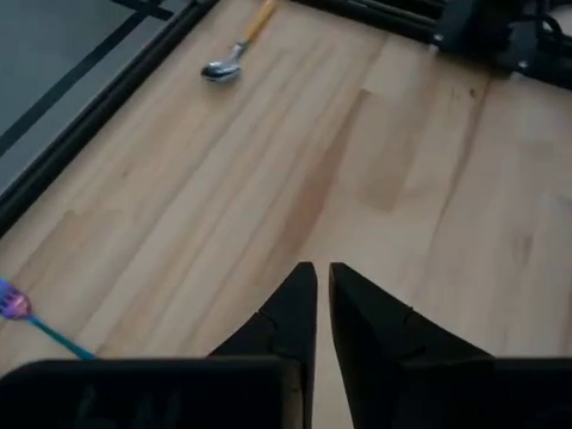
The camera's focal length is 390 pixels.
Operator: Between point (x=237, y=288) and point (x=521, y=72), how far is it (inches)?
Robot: 16.9 inches
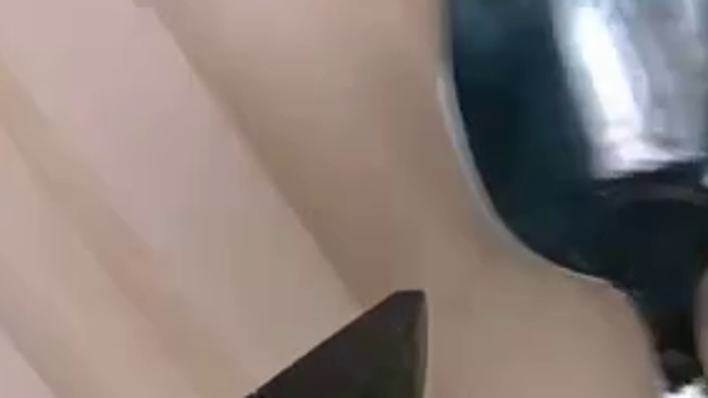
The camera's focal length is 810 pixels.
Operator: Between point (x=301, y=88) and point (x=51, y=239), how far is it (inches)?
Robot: 1.8 inches
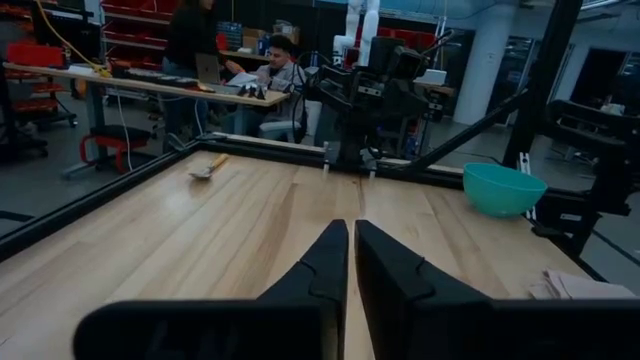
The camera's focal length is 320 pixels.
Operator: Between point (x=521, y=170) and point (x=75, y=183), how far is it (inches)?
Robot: 118.1 inches
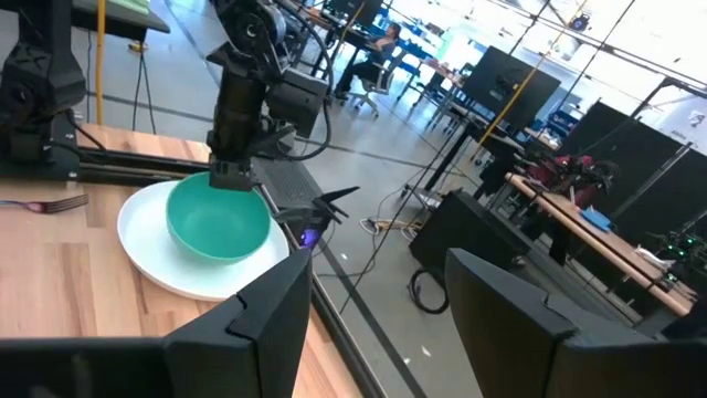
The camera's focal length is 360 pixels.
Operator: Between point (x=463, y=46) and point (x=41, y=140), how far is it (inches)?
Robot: 190.4 inches
